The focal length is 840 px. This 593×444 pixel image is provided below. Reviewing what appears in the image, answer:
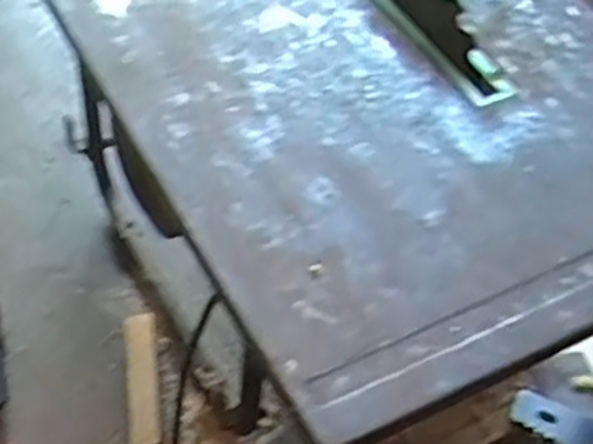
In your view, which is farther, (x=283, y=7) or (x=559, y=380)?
(x=559, y=380)

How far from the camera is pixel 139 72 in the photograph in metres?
0.524

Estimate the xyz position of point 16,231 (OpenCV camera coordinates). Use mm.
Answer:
(-251, 9, 740)

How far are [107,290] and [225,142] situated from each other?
10.25 inches

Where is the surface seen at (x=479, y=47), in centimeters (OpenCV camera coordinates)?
(11.4, -10.9, 54.4)

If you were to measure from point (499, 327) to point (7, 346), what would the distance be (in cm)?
41.3

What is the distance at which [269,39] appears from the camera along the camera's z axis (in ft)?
1.823

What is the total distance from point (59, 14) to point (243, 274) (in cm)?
25.1

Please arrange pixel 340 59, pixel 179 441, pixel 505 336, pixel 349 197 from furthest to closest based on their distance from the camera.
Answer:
pixel 179 441 > pixel 340 59 > pixel 349 197 > pixel 505 336

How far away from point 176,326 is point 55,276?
12.4cm

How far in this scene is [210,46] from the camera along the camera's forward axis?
547 millimetres

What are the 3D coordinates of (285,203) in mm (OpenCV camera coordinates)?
(-7, -10, 470)

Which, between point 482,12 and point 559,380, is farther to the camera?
point 559,380

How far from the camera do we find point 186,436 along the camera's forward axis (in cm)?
62.7

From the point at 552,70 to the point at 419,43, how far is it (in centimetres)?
8.5

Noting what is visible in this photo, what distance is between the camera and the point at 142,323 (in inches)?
26.16

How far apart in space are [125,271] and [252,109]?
253 millimetres

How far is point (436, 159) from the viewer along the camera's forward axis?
0.498 metres

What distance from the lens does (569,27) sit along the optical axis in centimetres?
57.7

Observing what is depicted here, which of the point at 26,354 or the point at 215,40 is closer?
the point at 215,40

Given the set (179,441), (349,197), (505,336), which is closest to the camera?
(505,336)

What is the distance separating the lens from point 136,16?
553mm

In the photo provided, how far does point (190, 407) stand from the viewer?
638 mm
